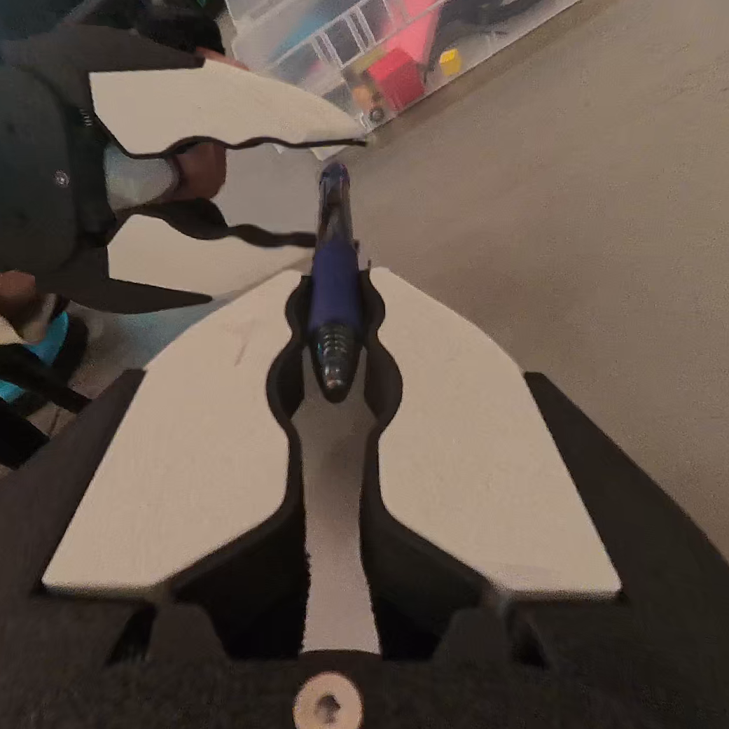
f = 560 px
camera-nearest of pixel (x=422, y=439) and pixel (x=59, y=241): pixel (x=422, y=439)
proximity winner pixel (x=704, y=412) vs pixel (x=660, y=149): pixel (x=704, y=412)
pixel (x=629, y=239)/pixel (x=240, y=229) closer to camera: pixel (x=240, y=229)
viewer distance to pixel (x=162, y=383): 9.0 centimetres
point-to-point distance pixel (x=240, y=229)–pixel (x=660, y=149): 19.6 centimetres
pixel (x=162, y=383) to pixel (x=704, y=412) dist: 18.1 centimetres
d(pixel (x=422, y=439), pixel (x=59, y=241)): 17.4 centimetres
